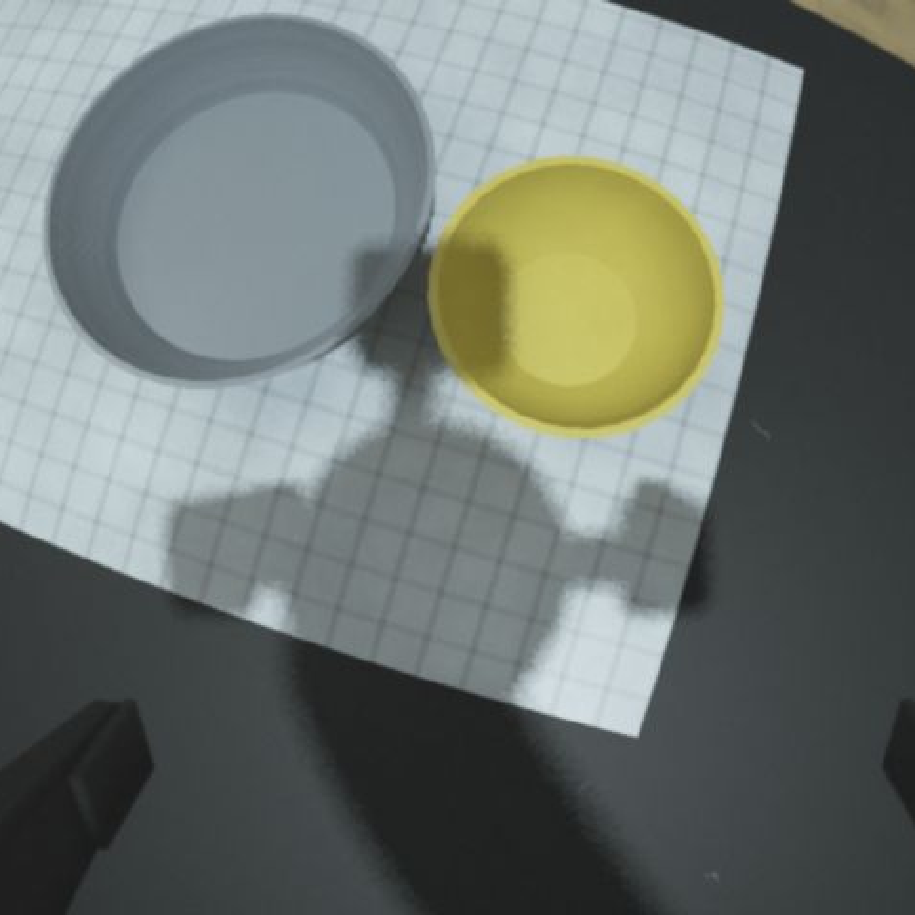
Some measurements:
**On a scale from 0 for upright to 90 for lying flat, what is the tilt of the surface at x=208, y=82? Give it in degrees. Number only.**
26

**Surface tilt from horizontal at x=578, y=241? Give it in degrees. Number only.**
40

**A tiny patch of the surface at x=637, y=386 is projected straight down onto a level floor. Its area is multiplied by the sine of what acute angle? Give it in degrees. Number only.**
37

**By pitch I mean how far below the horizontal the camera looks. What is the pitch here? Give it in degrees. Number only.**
84

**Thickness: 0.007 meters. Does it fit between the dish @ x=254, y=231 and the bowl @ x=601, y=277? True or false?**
False.

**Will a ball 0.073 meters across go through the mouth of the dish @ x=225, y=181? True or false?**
True.

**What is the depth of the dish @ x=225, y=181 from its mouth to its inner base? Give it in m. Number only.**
0.030

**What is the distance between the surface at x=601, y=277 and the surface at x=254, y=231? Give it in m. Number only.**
0.122

